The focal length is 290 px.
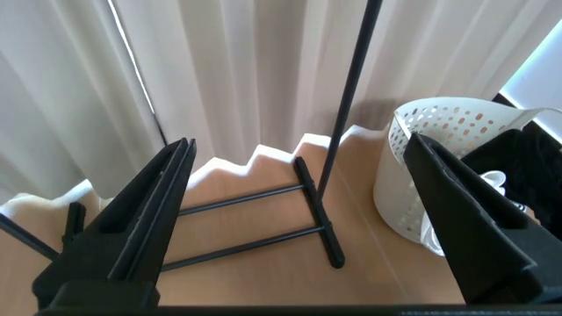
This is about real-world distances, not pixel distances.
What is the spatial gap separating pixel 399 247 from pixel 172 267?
2.290 feet

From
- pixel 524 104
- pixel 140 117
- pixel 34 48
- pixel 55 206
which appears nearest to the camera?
pixel 34 48

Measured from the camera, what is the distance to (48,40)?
1.965 ft

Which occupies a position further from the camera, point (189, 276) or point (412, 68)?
point (412, 68)

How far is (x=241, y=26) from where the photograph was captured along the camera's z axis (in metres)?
0.737

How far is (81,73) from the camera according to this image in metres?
0.675

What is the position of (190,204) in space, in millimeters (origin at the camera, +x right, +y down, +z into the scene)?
(-301, 163, 990)

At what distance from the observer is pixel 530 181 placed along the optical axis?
0.638 m

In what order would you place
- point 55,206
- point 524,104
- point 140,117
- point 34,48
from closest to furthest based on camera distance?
point 34,48 < point 140,117 < point 55,206 < point 524,104

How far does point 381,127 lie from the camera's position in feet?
3.935

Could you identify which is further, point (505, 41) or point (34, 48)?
point (505, 41)

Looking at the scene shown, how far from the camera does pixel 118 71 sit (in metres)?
0.659

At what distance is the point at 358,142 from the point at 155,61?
817mm

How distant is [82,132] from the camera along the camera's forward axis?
76.2cm

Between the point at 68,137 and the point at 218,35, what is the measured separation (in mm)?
466

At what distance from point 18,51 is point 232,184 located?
0.664 m

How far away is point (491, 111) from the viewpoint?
0.873m

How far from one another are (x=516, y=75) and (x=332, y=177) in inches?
36.65

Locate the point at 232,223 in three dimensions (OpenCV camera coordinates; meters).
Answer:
(-0.153, 0.216, 0.948)

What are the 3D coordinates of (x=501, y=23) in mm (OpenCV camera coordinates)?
(750, -452, 968)

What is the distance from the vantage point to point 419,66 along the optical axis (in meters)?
1.016

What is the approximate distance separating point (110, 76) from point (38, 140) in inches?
12.11

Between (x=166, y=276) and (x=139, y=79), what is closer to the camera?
(x=139, y=79)
